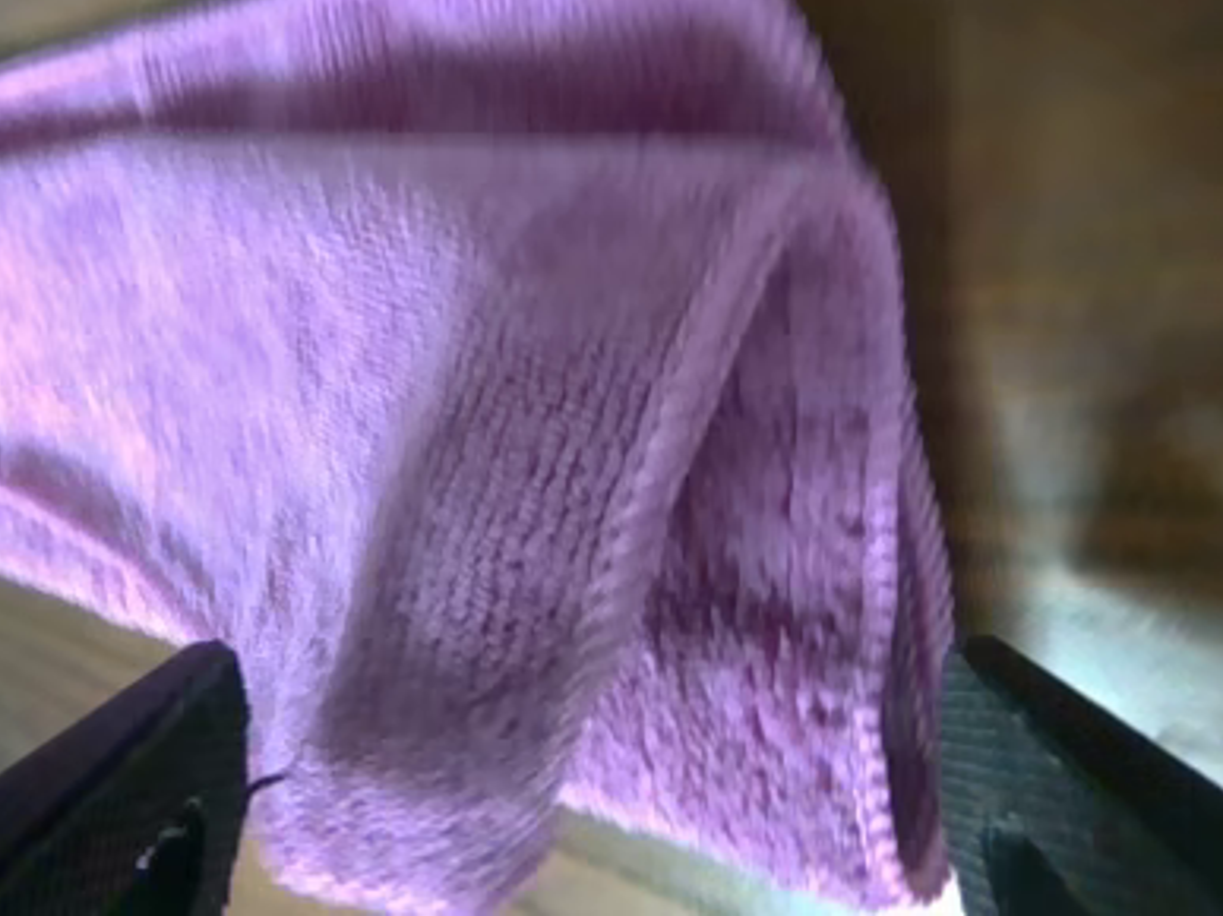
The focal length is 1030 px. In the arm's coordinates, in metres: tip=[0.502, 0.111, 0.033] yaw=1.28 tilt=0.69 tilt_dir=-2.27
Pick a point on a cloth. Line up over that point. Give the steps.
Cloth: at (323, 314)
Going straight down, the gripper lands at: (581, 715)
Offset right in the picture ≈ -0.063 m
Offset up in the picture ≈ 0.029 m
Picture right, in the arm's axes = (cos(yaw), sin(yaw)) = (cos(1.28), sin(1.28)) = (0.287, 0.958)
Picture up, in the arm's axes = (-sin(yaw), cos(yaw)) = (-0.958, 0.287)
Move = offset right · picture right + offset up · picture up = -0.063 · (0.287, 0.958) + 0.029 · (-0.958, 0.287) = (-0.046, -0.052) m
Target = tip + move = (0.502, 0.111) + (-0.046, -0.052) = (0.456, 0.059) m
Length of the move = √((-0.046)² + (-0.052)²) = 0.069 m
Lined up before the move (within 0.02 m)? 0.069 ≥ 0.02, so no
